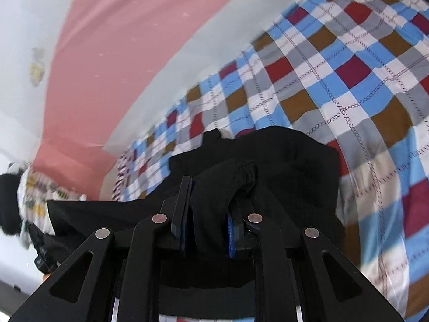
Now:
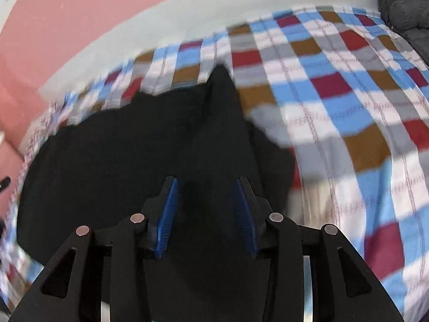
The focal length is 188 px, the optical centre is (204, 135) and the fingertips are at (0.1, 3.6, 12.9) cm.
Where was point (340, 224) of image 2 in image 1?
[380, 192]
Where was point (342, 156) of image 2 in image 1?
[374, 135]
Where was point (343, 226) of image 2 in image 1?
[383, 194]
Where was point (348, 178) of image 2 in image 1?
[381, 152]
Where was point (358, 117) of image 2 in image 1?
[381, 94]
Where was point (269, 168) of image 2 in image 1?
[318, 164]
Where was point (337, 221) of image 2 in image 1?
[378, 190]
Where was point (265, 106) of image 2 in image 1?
[307, 111]
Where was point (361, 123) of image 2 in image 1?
[384, 99]
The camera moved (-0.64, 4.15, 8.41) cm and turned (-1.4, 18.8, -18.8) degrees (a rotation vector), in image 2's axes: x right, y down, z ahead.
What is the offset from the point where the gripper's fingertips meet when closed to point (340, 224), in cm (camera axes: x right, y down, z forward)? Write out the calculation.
Same point in image 1: (380, 192)
Lens distortion: too large to triangulate
Estimated depth: about 15.1 cm
Right of the camera: about 15.1 cm
Down from the camera: about 9.9 cm
Offset = (right, down, depth) - fingertips = (15.1, 9.9, 15.1) - (0.1, 3.6, 12.9) = (15.0, 6.3, 2.2) cm
If I closed now, would that point be between the fingertips? no
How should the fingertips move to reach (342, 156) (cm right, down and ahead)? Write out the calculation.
Same point in image 1: (374, 135)
Lens distortion: too large to triangulate
Estimated depth: about 20.2 cm
Right of the camera: about 18.5 cm
Down from the camera: about 2.8 cm
Offset = (right, down, depth) - fingertips = (18.5, 2.8, 20.2) - (0.1, 3.6, 12.9) = (18.4, -0.8, 7.3) cm
If I closed now, would that point be between the fingertips? no
